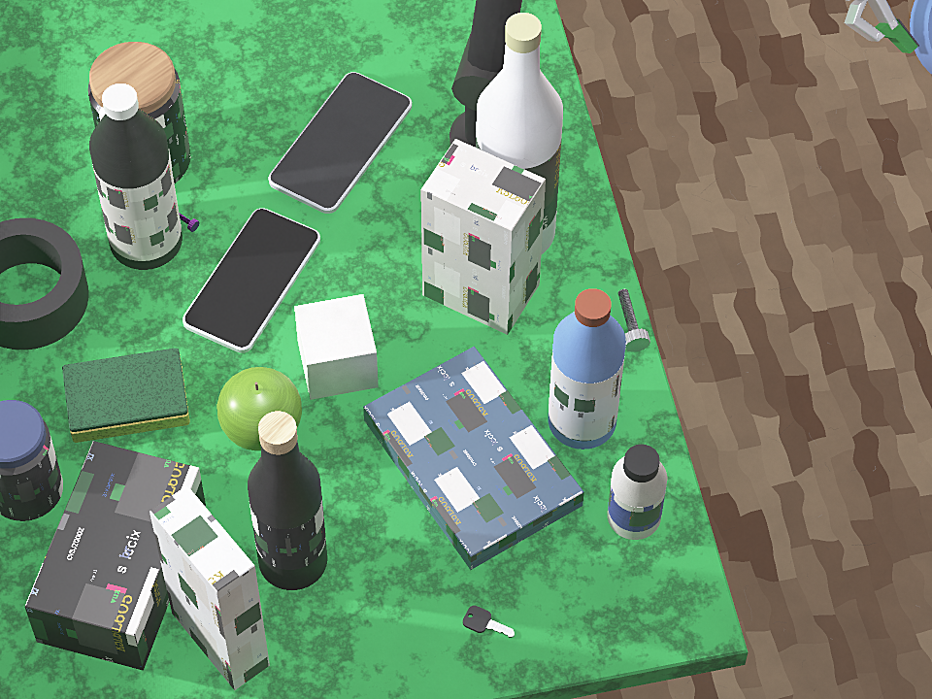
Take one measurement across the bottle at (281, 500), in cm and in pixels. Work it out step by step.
Actual span ≈ 5.8 cm
Opposite edges: (251, 505), (322, 495)
Span in pixels = √((322 - 251)² + (505 - 495)²) = 72 px
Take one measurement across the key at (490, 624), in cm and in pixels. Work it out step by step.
Actual span ≈ 4.5 cm
Opposite edges: (466, 614), (514, 635)
Span in pixels = √((514 - 466)² + (635 - 614)²) = 52 px
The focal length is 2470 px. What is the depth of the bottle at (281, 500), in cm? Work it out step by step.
Distance = focal length · actual span / span in pixels = 2470 · 5.8 / 72 = 199.0 cm
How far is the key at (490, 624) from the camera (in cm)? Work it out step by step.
Distance = focal length · actual span / span in pixels = 2470 · 4.5 / 52 = 213.8 cm
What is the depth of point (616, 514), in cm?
213.0
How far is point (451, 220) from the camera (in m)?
2.154
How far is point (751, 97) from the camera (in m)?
3.521
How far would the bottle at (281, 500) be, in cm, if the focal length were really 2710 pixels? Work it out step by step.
Distance = focal length · actual span / span in pixels = 2710 · 5.8 / 72 = 218.3 cm
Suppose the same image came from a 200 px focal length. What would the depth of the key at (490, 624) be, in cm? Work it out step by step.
Distance = focal length · actual span / span in pixels = 200 · 4.5 / 52 = 17.3 cm
